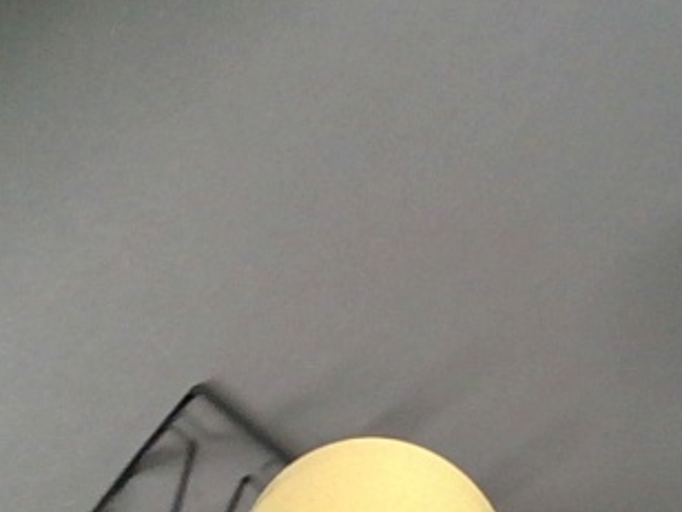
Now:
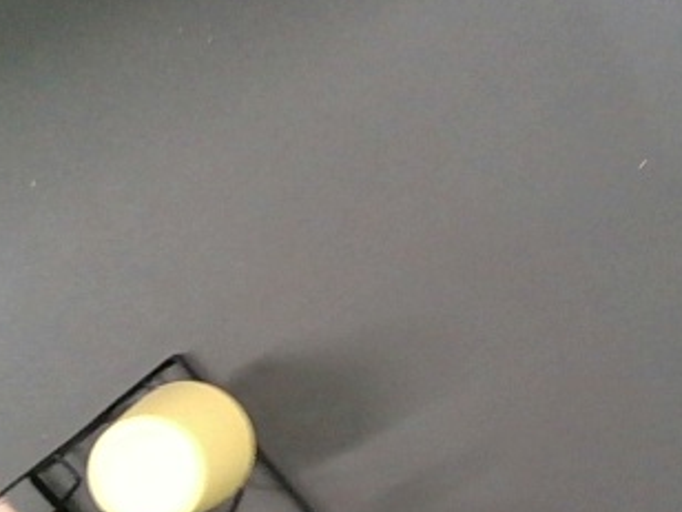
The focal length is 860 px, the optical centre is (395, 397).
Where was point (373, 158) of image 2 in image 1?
[376, 116]
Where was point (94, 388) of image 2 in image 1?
[112, 440]
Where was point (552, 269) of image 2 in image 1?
[606, 204]
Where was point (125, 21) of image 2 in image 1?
[59, 13]
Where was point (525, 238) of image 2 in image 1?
[569, 174]
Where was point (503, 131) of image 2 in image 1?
[522, 54]
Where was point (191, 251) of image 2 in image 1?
[189, 265]
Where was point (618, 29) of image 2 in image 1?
out of view
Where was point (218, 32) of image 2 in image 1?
[169, 3]
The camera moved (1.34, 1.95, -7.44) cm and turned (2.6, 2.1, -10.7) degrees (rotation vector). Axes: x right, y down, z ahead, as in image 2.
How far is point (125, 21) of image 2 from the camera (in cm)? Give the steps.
Match in image 1: (59, 13)
Lens distortion: small
Without the rotation = (59, 13) rotated by (-2.6, -2.1, 10.7) degrees = (103, -4)
Disparity in y = -4 - 21 = -25 px
Pixels from centre = -4 - 397 = -401 px
Depth = (focal length * move down - pixels from centre * move ahead) / disparity = (860 * 1.95 - (-401) * (-7.44)) / (-25) = (1677 - 2983.44) / (-25) = -1306.44 / (-25) = 52.3 cm
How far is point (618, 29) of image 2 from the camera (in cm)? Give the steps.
Match in image 1: out of view, so can't triangulate
Depth ≈ 51.5 cm
